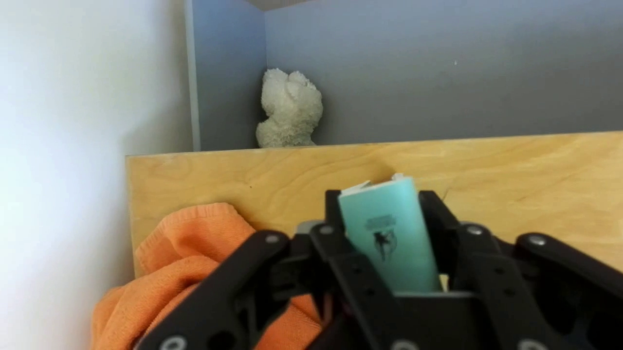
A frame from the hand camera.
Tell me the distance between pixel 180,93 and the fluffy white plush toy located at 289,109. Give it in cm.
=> 18.1
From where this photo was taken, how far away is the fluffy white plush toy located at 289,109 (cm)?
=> 48.4
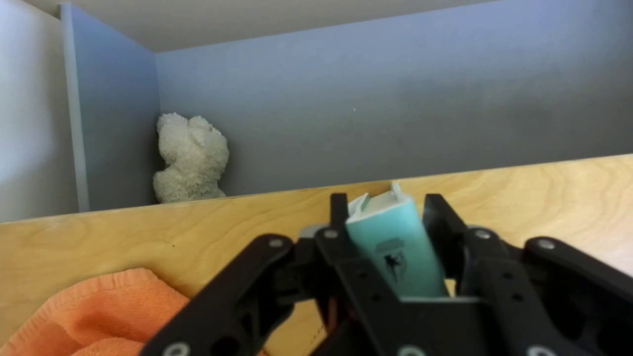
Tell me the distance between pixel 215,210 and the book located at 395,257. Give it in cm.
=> 19.1
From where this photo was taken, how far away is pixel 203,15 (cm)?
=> 45.5
